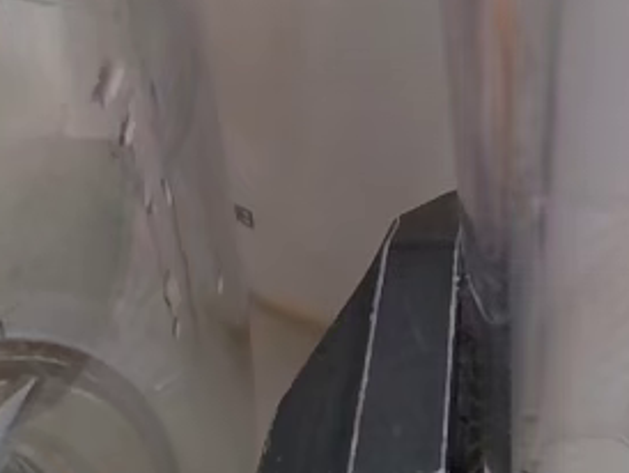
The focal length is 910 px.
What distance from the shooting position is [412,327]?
6.8cm

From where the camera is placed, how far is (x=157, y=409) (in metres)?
0.138

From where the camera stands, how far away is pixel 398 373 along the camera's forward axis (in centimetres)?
6.6

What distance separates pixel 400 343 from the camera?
6.7cm

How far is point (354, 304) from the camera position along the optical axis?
70mm

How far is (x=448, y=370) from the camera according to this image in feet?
0.215

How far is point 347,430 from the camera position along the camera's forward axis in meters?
0.063

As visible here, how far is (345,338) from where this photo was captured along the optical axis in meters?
0.068

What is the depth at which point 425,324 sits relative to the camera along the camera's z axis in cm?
6.8
